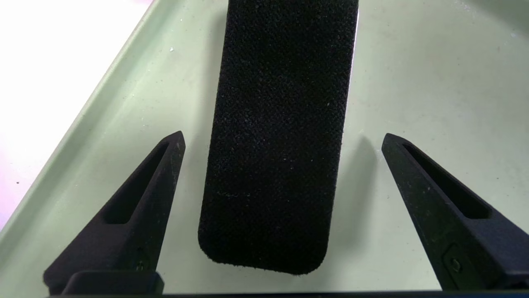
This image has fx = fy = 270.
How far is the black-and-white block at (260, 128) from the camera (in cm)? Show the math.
True size ≈ 5.5 cm
Opposite edges: (213, 122), (341, 139)
Apparent size = √((341 - 213)² + (139 - 122)²) = 129 px
Distance = focal length × true size / apparent size = 270 × 5.5 / 129 = 11.5 cm
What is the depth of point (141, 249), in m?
0.077
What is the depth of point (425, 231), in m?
0.093
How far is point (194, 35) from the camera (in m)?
0.147
